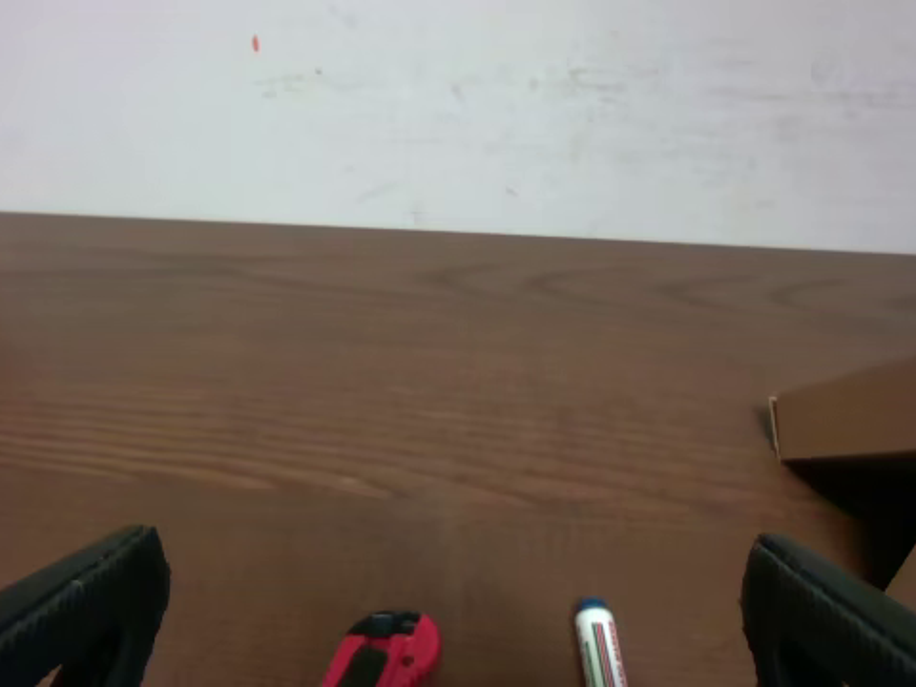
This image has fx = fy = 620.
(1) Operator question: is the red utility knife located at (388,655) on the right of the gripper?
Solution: No
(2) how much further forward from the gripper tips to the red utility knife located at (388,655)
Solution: 0.091 meters
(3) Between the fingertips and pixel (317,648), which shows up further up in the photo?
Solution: The fingertips
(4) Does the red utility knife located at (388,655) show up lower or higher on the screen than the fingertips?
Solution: Lower
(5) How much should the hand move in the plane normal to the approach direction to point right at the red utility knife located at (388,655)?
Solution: Left 0.023 meters; down 0.141 meters
